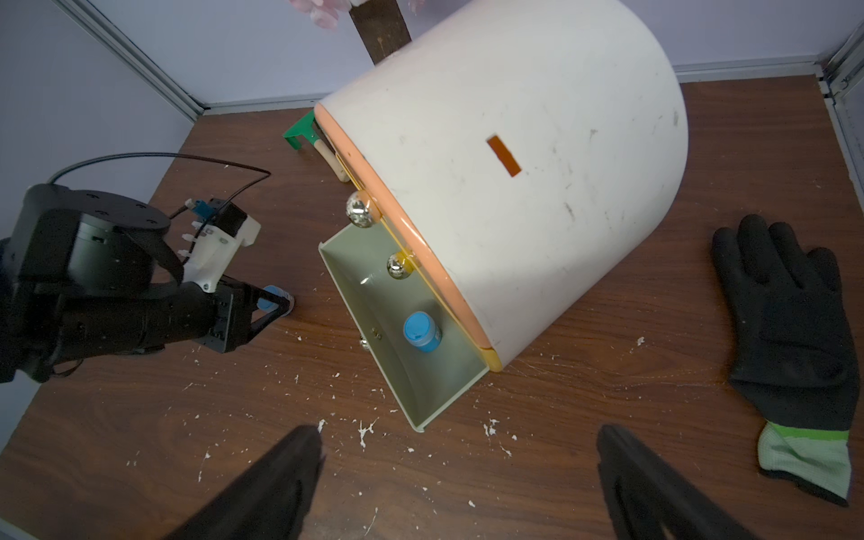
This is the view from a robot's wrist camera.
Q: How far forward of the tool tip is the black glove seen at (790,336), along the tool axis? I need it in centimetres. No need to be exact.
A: 17
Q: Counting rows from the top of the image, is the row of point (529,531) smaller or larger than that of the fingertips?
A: larger
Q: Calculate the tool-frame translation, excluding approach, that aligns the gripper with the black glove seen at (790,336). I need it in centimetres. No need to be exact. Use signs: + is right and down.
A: 33, 9
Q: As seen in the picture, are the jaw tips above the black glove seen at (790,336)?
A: no
